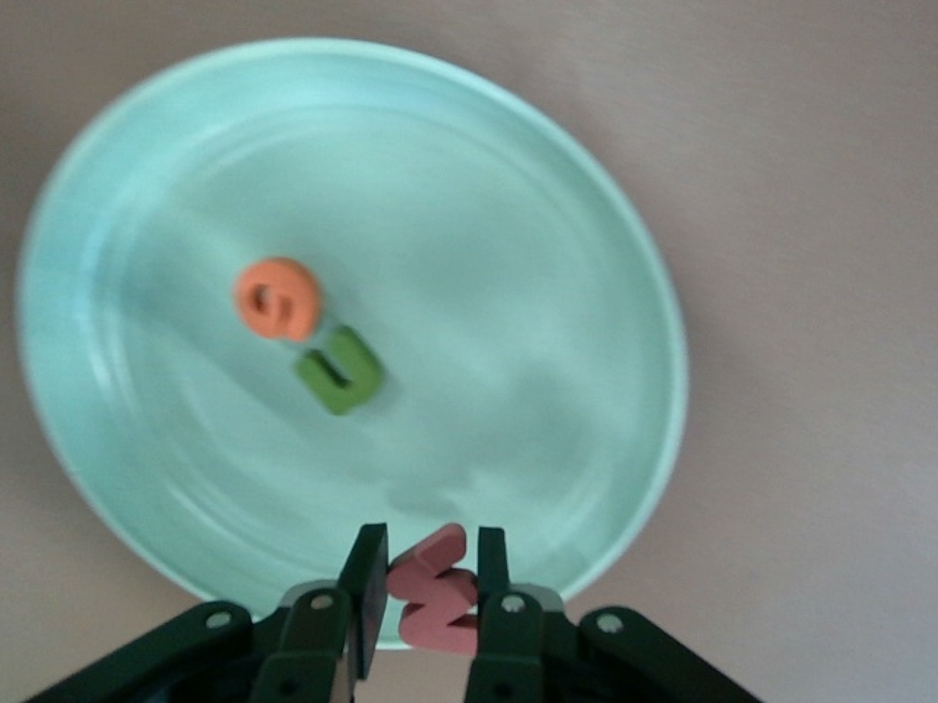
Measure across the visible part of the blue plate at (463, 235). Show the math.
Actual span ≈ 18.9 cm
Opposite edges: (21, 342), (674, 302)
Apparent span = √((674 − 21)² + (342 − 302)²) = 654 px
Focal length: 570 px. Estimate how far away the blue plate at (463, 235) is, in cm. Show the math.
Depth = focal length × actual span ÷ apparent span = 570 × 18.9 ÷ 654 = 16.5 cm
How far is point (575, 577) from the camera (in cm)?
18.9
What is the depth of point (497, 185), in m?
0.163
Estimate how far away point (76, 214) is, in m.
0.159
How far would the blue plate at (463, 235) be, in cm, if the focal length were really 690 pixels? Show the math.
Depth = focal length × actual span ÷ apparent span = 690 × 18.9 ÷ 654 = 19.9 cm
